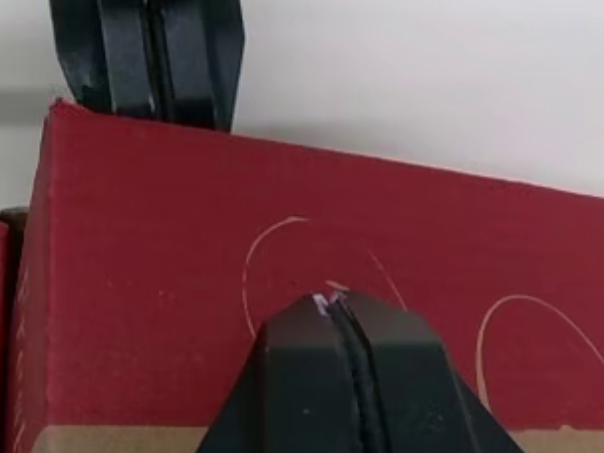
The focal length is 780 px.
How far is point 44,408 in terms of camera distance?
3.49 inches

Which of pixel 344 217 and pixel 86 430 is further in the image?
pixel 344 217

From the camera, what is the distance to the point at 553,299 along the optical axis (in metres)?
0.134

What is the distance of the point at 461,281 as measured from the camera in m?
0.126

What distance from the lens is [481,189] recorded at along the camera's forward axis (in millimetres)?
140

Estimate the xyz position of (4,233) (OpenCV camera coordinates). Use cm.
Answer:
(-5.1, 0.1, 13.3)

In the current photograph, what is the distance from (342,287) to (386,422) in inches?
1.92

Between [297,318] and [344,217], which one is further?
[344,217]

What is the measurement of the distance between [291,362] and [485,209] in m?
0.071

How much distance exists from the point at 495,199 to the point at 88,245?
0.242 ft

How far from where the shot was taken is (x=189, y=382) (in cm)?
9.7

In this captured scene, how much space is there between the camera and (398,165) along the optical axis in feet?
0.436

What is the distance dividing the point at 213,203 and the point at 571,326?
0.065 m

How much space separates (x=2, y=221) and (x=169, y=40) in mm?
43

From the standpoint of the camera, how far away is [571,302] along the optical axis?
0.135 meters

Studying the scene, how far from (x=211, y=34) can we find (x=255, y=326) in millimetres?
56

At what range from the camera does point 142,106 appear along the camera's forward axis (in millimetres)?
130

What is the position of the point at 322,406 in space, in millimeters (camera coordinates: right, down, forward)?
(2, 16, 69)

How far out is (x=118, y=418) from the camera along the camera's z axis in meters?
0.091

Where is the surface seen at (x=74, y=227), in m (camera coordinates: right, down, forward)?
(-0.030, 0.000, 0.101)
